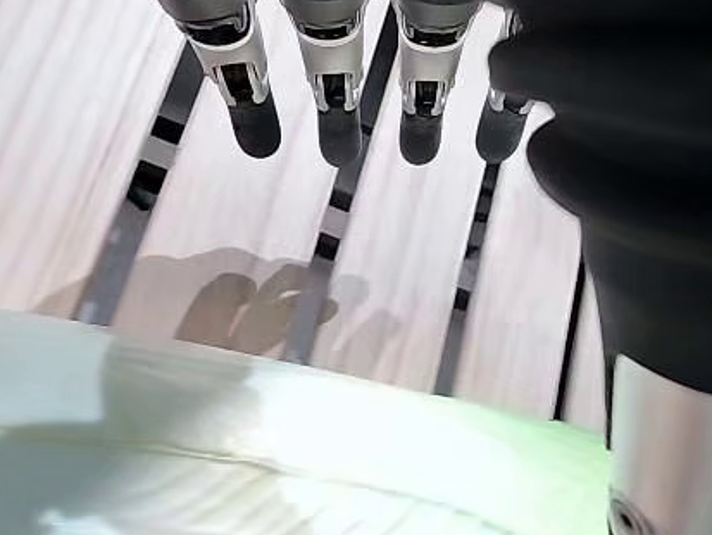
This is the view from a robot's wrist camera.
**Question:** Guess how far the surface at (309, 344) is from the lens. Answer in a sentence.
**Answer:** The surface at (309, 344) has a depth from the camera of 8.4 inches.

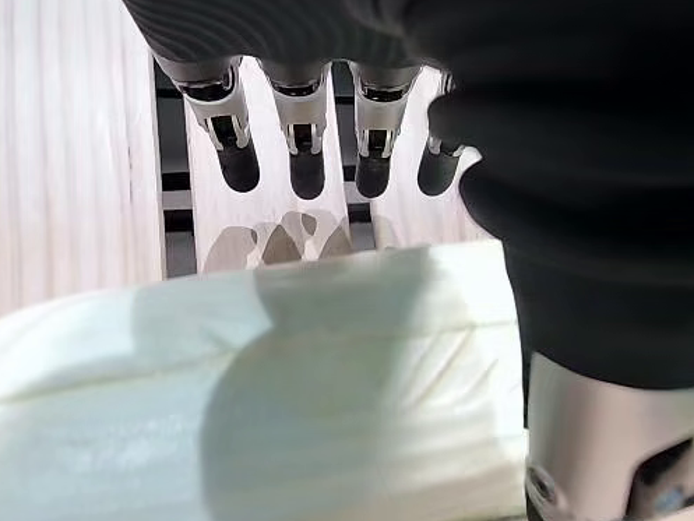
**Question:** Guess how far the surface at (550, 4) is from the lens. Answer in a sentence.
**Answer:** The surface at (550, 4) has a depth from the camera of 1.7 inches.

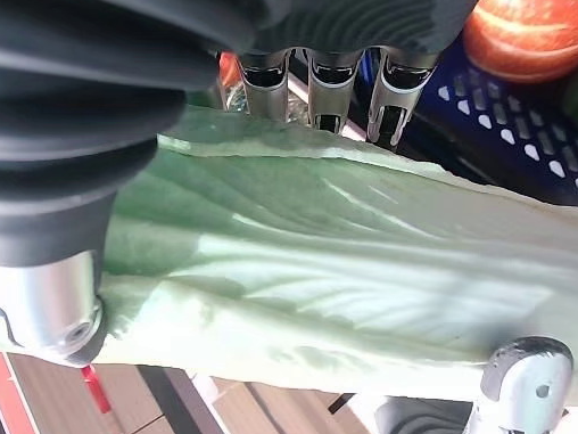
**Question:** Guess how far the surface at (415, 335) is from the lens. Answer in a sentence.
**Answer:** The surface at (415, 335) has a depth from the camera of 4.3 inches.

